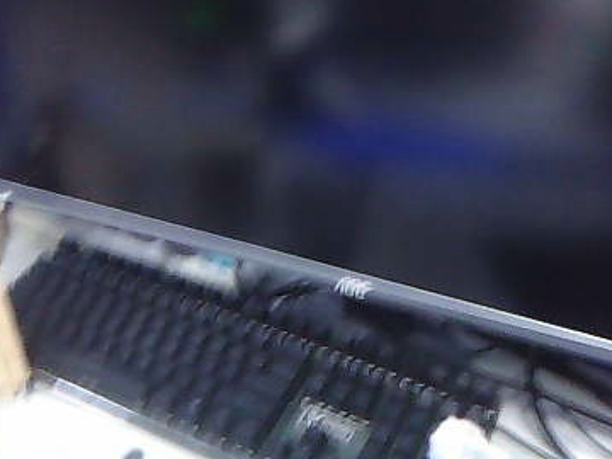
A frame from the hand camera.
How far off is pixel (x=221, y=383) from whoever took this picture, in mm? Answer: Looks like 615 mm.
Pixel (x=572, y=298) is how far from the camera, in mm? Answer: 501 mm or so.
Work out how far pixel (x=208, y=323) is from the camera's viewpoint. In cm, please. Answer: I'd say 66.2 cm.
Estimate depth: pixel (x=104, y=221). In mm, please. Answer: It's about 629 mm away.
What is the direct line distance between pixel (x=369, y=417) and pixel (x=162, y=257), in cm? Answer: Close to 27.7 cm.
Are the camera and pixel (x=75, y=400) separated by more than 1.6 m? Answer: No
